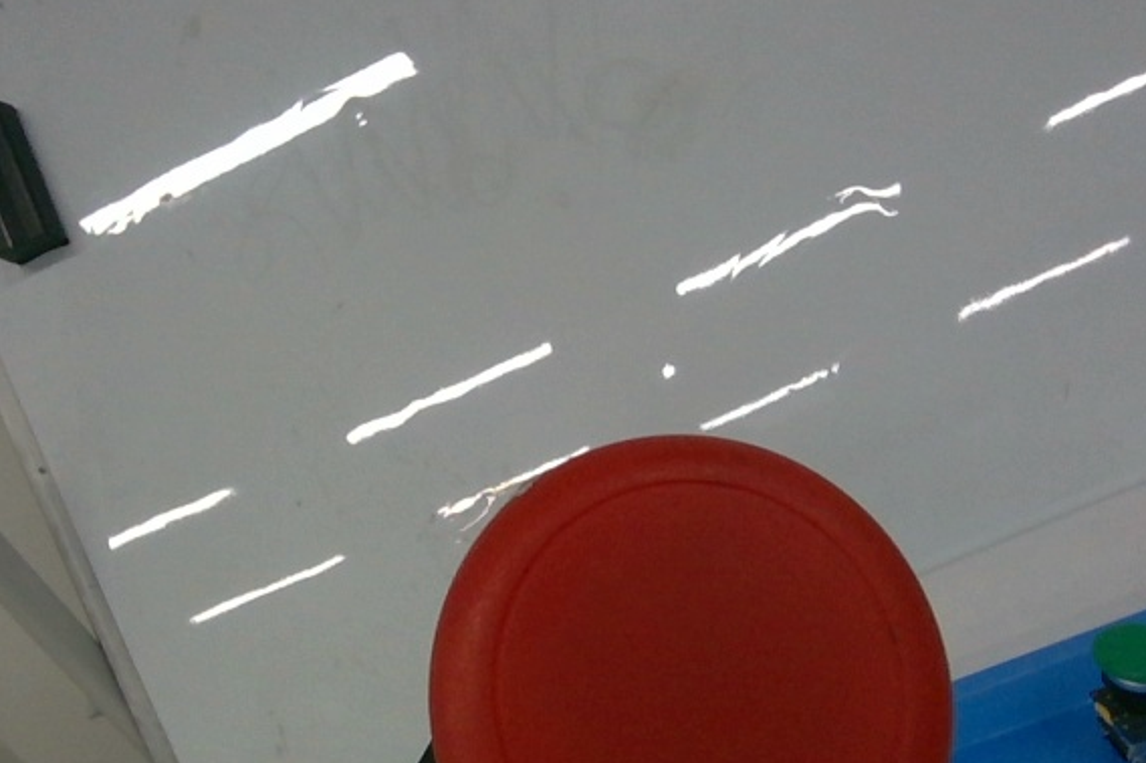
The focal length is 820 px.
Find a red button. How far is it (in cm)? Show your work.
Location: (693, 687)
Opposite edges: (430, 684), (951, 684)
Span in pixels = 951 - 430 = 521 px
Physical span ≈ 4.0 cm
Distance from the camera = focal length * physical span / span in pixels = 820 * 4.0 / 521 = 6.3 cm
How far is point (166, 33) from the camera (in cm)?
66.0
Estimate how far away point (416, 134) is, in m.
0.65
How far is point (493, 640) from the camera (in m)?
0.06
